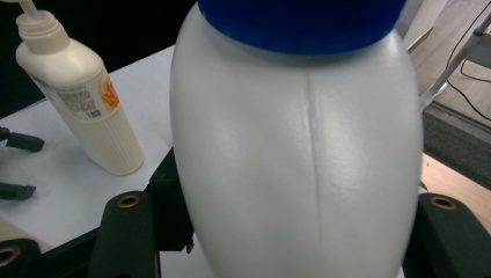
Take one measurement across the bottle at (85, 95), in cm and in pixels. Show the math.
True size ≈ 21.1 cm
Endpoints: (24, 14), (139, 166)
Size in pixels = √((139 − 24)² + (166 − 14)²) = 191 px
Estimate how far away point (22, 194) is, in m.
0.321
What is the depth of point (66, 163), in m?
0.374
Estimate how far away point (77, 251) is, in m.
0.068
